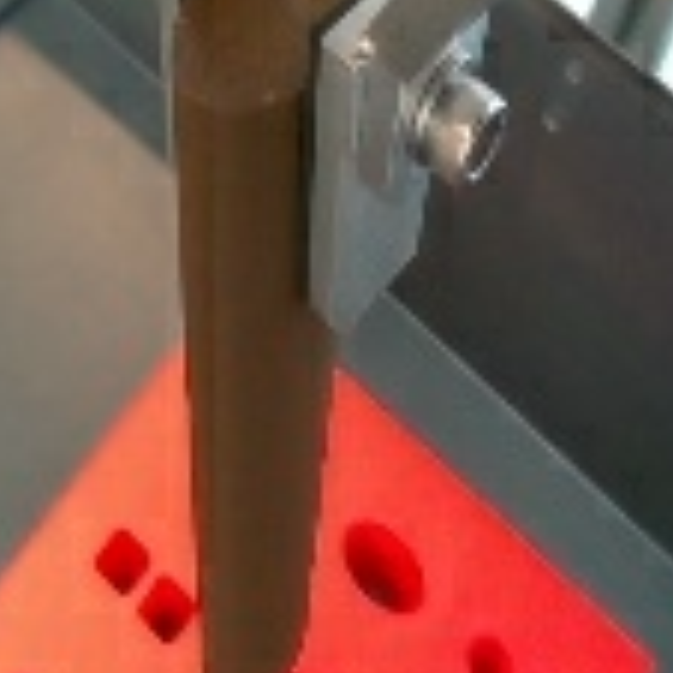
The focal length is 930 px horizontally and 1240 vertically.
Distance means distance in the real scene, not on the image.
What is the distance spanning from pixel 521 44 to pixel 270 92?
337 mm

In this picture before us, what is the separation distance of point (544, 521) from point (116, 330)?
23.3 centimetres

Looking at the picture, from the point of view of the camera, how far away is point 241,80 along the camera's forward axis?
0.117 m

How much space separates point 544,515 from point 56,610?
0.806 ft

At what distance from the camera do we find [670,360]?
0.445 meters

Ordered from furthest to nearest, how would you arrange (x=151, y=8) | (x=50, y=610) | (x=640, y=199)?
(x=151, y=8), (x=640, y=199), (x=50, y=610)

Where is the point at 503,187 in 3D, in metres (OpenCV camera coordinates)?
(0.079, -0.054, 0.461)

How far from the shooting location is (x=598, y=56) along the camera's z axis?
41.5 cm

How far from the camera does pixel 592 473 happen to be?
491mm

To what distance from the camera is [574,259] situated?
453mm

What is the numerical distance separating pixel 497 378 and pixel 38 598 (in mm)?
253

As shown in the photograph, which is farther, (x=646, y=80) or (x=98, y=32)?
(x=98, y=32)

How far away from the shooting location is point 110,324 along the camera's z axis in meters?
0.487

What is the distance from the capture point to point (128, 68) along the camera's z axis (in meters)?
0.561

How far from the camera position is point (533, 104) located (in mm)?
438

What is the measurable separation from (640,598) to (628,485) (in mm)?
42

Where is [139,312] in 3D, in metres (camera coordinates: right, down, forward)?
(-0.106, -0.010, 0.493)

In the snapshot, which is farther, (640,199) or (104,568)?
(640,199)

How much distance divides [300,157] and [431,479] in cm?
31.1

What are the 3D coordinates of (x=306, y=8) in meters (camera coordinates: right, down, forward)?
(-0.004, -0.032, 0.123)

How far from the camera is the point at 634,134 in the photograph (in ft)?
1.372

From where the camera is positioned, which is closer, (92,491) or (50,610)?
(50,610)

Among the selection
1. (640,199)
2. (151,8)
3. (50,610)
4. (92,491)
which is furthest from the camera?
(151,8)
